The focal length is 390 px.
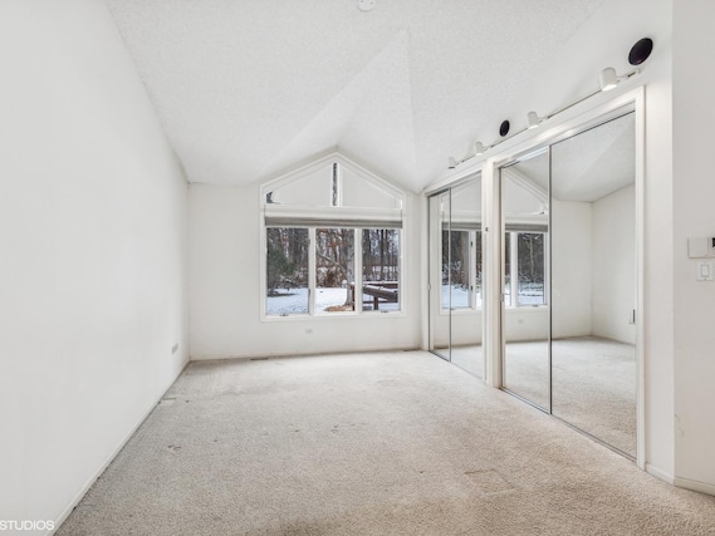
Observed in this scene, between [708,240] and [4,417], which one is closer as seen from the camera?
[4,417]

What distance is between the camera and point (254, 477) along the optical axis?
7.96ft

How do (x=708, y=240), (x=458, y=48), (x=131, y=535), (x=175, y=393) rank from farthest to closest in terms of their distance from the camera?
1. (x=175, y=393)
2. (x=458, y=48)
3. (x=708, y=240)
4. (x=131, y=535)

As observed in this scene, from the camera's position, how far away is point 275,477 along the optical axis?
243cm

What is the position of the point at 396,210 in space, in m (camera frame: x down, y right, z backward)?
(-0.88, 0.59, -5.98)

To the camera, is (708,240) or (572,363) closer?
(708,240)

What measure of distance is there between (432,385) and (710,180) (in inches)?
116

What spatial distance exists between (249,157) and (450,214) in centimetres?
270

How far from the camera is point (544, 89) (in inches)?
132

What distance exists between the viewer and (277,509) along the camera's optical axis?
6.92 ft

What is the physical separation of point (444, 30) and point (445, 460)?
3.20m

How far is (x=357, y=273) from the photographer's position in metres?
5.97

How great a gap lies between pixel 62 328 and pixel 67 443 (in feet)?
2.03

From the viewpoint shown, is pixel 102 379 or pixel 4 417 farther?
pixel 102 379

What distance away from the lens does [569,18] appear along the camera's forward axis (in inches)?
116

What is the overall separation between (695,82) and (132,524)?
3.88 metres

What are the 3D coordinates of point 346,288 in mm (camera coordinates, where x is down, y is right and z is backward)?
(303, -172, -5936)

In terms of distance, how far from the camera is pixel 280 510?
2.10 meters

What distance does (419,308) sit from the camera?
19.9 ft

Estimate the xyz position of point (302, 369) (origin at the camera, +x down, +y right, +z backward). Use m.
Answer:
(1.28, -0.69, -4.92)

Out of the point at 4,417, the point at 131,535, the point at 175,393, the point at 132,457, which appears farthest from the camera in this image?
the point at 175,393

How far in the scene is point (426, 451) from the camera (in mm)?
2771

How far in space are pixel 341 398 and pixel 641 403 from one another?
243 cm
